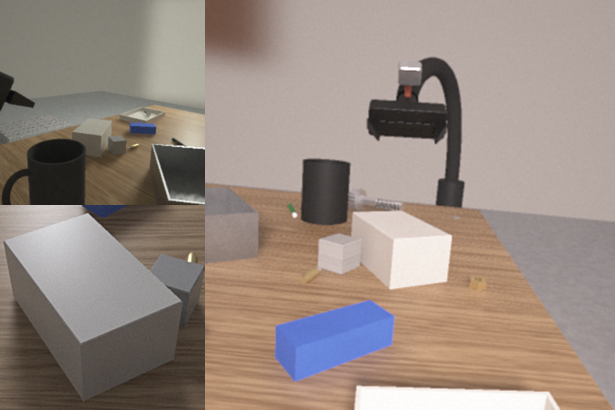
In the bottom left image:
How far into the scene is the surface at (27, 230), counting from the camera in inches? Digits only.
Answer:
19.1
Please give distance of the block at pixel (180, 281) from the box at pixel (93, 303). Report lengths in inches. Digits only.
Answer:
3.4
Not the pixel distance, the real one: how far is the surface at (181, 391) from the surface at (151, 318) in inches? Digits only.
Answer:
2.5
